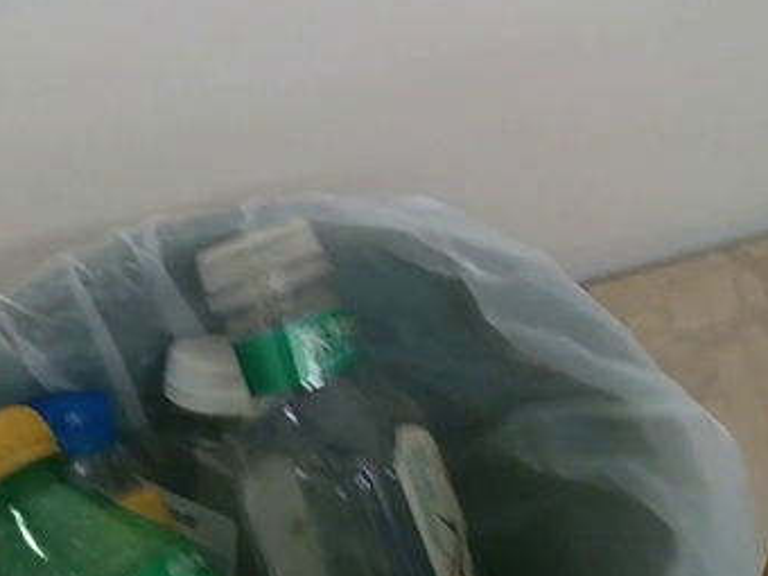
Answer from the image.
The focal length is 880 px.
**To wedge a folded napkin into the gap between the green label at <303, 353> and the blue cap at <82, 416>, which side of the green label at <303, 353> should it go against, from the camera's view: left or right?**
left

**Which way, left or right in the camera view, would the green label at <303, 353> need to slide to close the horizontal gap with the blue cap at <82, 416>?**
left

